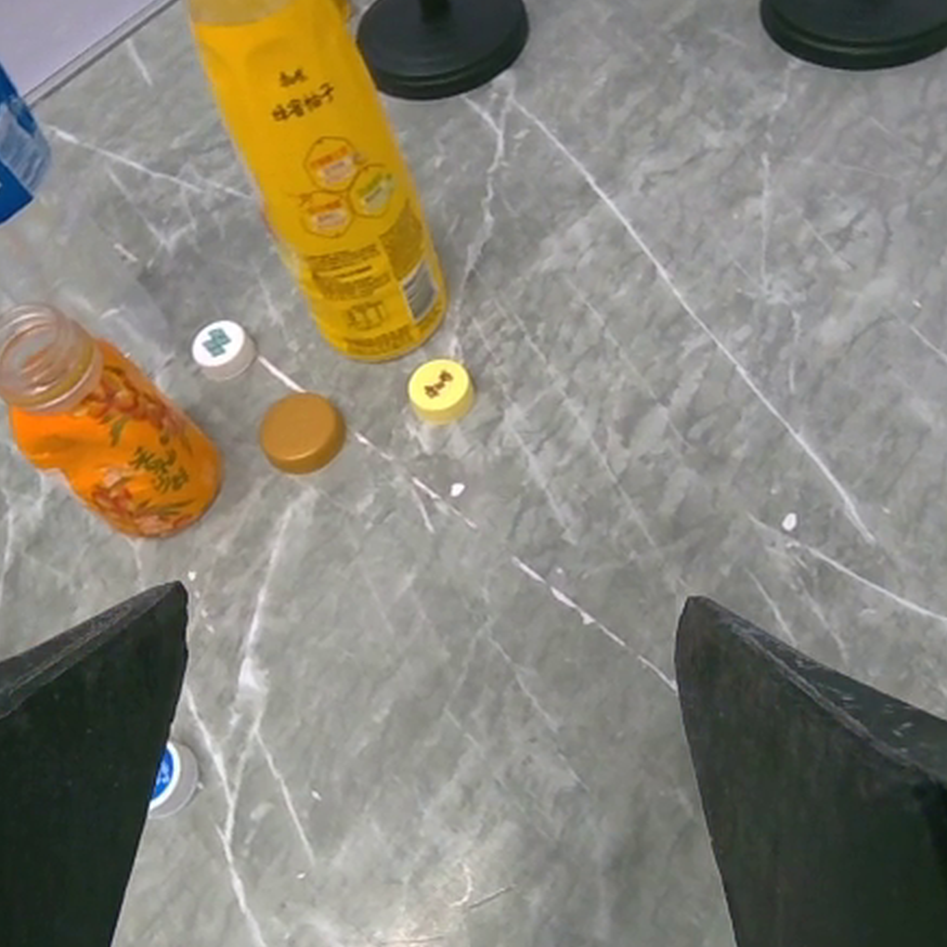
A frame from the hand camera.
so is the yellow bottle located at (278, 53) left of the tool tip or what
Yep.
What forward advance puts the fingertips level with the small round yellow screw cap located at (440, 384)?
21.7 centimeters.
How much distance separates the camera from the yellow bottle located at (278, 53)?
28.9 centimeters.
